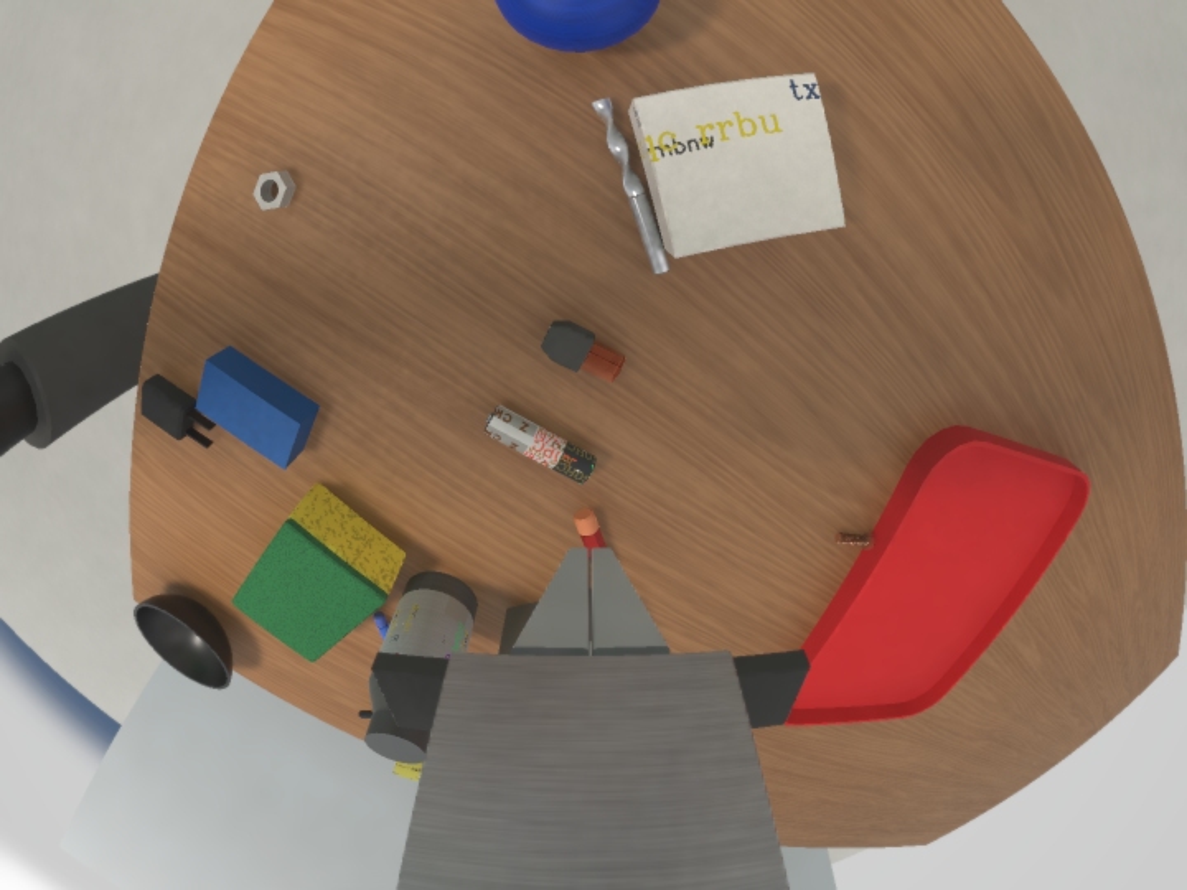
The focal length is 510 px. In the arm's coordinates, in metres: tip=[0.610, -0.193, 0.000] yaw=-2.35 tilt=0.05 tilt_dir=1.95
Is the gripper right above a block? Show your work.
Block: pixel (256, 406)
Spot straight below the gripper: (593, 424)
Error right in the image ≈ -0.158 m
Error up in the image ≈ 0.020 m
Image right, in the arm's axes = (cos(yaw), sin(yaw)) = (cos(-2.35), sin(-2.35)) = (-0.703, -0.711)
Image up, in the arm's axes = (-sin(yaw), cos(yaw)) = (0.711, -0.703)
Move = error right × image right + error up × image up = -0.158 × (-0.703, -0.711) + 0.020 × (0.711, -0.703) = (0.125, 0.098) m
Target = tip + move = (0.610, -0.193) + (0.125, 0.098) = (0.735, -0.095) m
Length of the move = √(0.125² + 0.098²) = 0.159 m
Lined up (within 0.02 m)? 0.159 ≥ 0.02, so no
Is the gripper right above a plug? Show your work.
Plug: pixel (581, 351)
Spot straight below the gripper: (593, 424)
Error right in the image ≈ -0.005 m
Error up in the image ≈ 0.038 m
Image right, in the arm's axes = (cos(yaw), sin(yaw)) = (cos(-2.35), sin(-2.35)) = (-0.703, -0.711)
Image up, in the arm's axes = (-sin(yaw), cos(yaw)) = (0.711, -0.703)
Move = error right × image right + error up × image up = -0.005 × (-0.703, -0.711) + 0.038 × (0.711, -0.703) = (0.031, -0.023) m
Target = tip + move = (0.610, -0.193) + (0.031, -0.023) = (0.641, -0.216) m
Length of the move = √(0.031² + (-0.023)²) = 0.039 m
Lined up (within 0.02 m)? 0.039 ≥ 0.02, so no
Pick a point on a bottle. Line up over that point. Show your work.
Bottle: pixel (421, 630)
Spot straight below the gripper: (593, 424)
Error right in the image ≈ -0.085 m
Error up in the image ≈ -0.093 m
Image right, in the arm's axes = (cos(yaw), sin(yaw)) = (cos(-2.35), sin(-2.35)) = (-0.703, -0.711)
Image up, in the arm's axes = (-sin(yaw), cos(yaw)) = (0.711, -0.703)
Move = error right × image right + error up × image up = -0.085 × (-0.703, -0.711) + (-0.093) × (0.711, -0.703) = (-0.006, 0.126) m
Target = tip + move = (0.610, -0.193) + (-0.006, 0.126) = (0.604, -0.067) m
Length of the move = √((-0.006)² + 0.126²) = 0.126 m
Lined up before moving (within 0.02 m)? 0.126 ≥ 0.02, so no
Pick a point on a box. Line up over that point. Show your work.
Box: pixel (737, 162)
Spot straight below the gripper: (593, 424)
Error right in the image ≈ 0.047 m
Error up in the image ≈ 0.114 m
Image right, in the arm's axes = (cos(yaw), sin(yaw)) = (cos(-2.35), sin(-2.35)) = (-0.703, -0.711)
Image up, in the arm's axes = (-sin(yaw), cos(yaw)) = (0.711, -0.703)
Move = error right × image right + error up × image up = 0.047 × (-0.703, -0.711) + 0.114 × (0.711, -0.703) = (0.048, -0.114) m
Target = tip + move = (0.610, -0.193) + (0.048, -0.114) = (0.658, -0.307) m
Length of the move = √(0.048² + (-0.114)²) = 0.124 m
Lined up before moving (within 0.02 m)? 0.124 ≥ 0.02, so no
